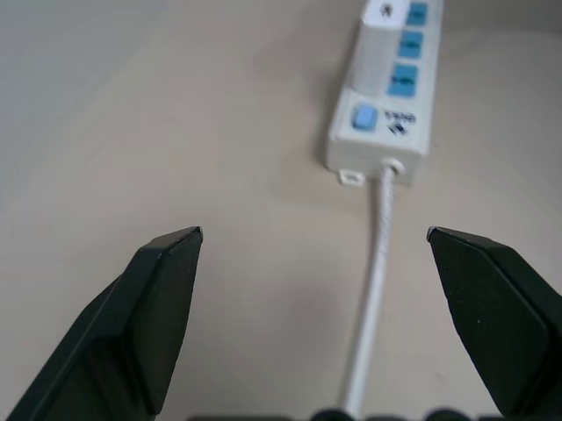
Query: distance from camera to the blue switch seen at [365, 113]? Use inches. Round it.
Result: 8
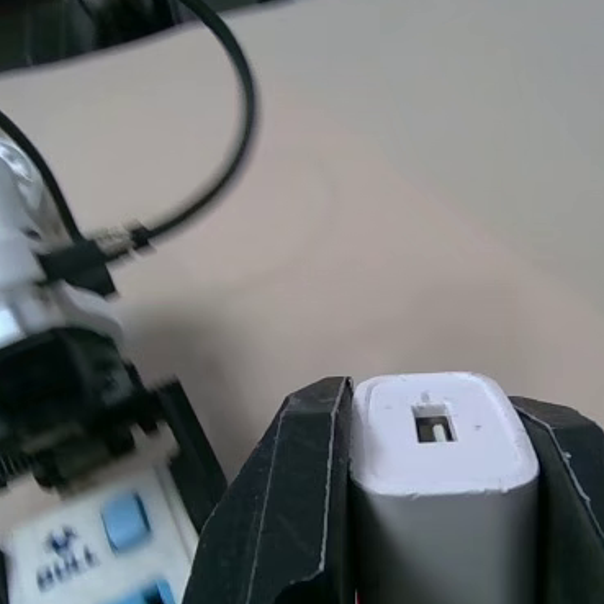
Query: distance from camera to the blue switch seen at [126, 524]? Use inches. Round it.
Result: 8
